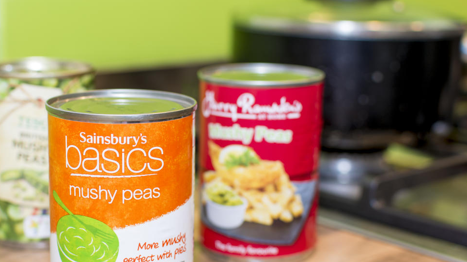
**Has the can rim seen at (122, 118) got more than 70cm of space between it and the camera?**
No

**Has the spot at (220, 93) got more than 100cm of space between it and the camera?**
No

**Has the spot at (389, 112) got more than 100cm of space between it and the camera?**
No

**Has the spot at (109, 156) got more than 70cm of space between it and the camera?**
No

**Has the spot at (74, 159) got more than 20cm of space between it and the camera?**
Yes

